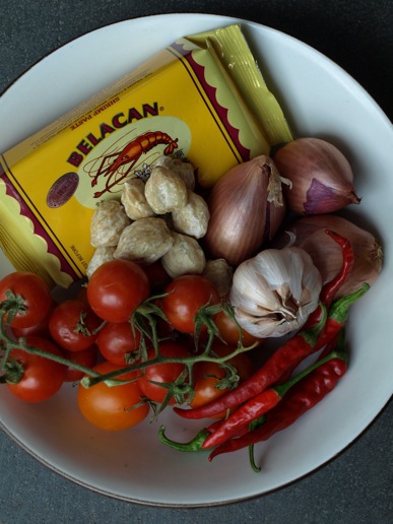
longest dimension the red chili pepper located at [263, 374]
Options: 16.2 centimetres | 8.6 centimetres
8.6 centimetres

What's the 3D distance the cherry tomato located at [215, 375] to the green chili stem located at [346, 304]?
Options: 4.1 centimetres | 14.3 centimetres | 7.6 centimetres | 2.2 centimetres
7.6 centimetres

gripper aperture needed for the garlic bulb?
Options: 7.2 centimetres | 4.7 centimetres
4.7 centimetres

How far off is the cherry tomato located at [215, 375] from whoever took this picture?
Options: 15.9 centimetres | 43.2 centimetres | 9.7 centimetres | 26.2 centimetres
43.2 centimetres

